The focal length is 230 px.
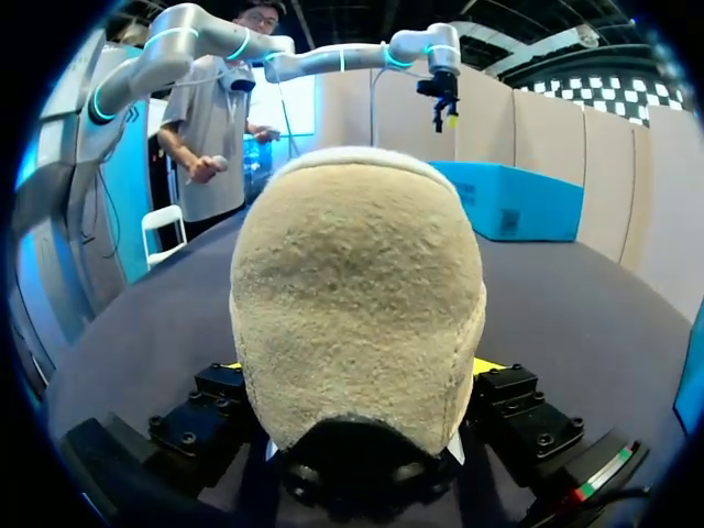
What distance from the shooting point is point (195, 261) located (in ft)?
1.047

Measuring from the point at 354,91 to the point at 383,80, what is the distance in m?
0.261

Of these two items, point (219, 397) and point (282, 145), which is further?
point (282, 145)

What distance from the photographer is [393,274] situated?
0.050 m

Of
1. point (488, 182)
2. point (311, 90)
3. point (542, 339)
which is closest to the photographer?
point (542, 339)

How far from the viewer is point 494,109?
149.7 cm

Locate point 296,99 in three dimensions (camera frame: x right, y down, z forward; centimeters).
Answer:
(-57.6, -138.7, 143.8)

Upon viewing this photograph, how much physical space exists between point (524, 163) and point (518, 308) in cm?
236.4

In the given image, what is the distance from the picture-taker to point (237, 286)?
5.6 centimetres

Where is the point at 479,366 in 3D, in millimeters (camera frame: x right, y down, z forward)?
(50, 43, 88)

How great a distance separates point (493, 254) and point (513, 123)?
89.65 inches

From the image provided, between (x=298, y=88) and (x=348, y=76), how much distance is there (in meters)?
0.438

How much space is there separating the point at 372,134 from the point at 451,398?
1990 millimetres

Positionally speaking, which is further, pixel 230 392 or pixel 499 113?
pixel 499 113

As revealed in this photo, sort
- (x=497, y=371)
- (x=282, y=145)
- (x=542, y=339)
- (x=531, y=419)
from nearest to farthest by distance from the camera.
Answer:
(x=531, y=419) < (x=497, y=371) < (x=542, y=339) < (x=282, y=145)

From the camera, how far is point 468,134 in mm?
1555

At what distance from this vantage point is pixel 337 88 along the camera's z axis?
1525mm

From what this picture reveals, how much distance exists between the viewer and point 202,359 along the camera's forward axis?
5.44 inches

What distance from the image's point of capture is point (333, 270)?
0.050 metres

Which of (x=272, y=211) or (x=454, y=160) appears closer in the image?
(x=272, y=211)

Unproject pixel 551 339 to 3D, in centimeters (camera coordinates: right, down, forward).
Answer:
(16.1, 6.0, 14.9)

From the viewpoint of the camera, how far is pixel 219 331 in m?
0.170

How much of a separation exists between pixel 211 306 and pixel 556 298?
1.262 feet
